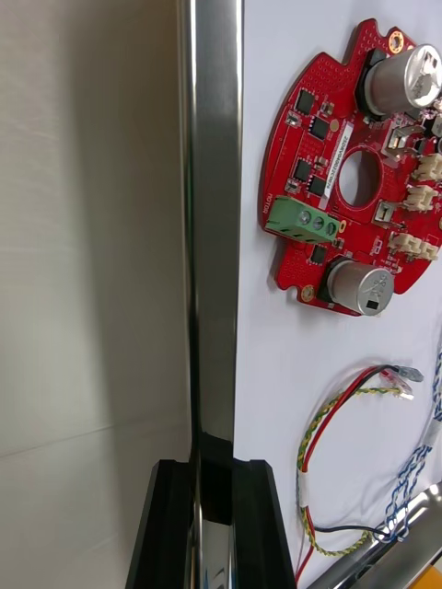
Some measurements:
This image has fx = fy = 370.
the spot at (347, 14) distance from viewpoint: 0.13 metres
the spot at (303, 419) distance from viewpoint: 0.20 metres
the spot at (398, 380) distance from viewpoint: 0.23 metres
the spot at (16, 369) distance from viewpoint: 0.12 metres
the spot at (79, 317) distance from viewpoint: 0.12 metres
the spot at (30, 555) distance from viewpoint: 0.14 metres
